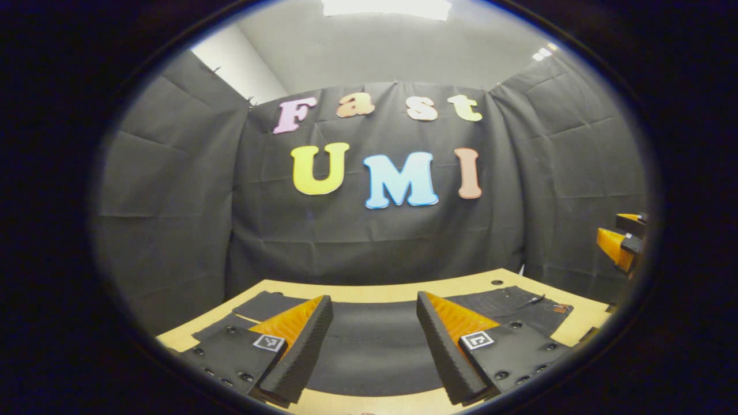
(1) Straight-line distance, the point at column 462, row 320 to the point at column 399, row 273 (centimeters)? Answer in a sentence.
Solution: That's roughly 46.8 cm.
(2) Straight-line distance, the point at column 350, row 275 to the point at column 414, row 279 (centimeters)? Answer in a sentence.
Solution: That's roughly 20.0 cm.
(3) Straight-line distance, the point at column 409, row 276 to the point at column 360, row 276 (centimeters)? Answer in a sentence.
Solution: That's roughly 15.3 cm.
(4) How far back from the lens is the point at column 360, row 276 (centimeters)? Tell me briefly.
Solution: About 54.5 cm.
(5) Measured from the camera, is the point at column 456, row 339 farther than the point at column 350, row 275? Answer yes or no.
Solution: no
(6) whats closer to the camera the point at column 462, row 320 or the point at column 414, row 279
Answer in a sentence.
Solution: The closer one is the point at column 462, row 320.
